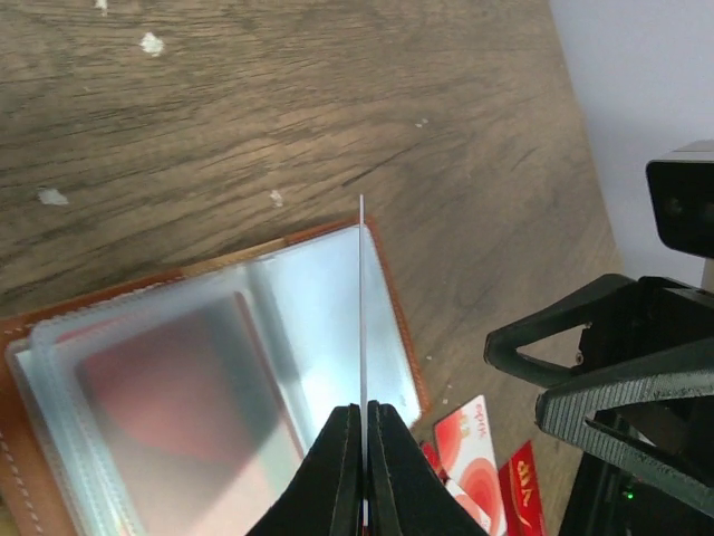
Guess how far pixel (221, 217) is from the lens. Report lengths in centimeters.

15.6 cm

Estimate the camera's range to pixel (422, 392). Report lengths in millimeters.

225 mm

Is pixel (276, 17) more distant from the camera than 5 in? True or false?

True

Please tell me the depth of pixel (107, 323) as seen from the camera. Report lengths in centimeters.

11.5 cm

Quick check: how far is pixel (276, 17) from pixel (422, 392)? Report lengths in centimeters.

18.9 cm

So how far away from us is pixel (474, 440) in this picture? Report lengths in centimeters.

25.3 cm

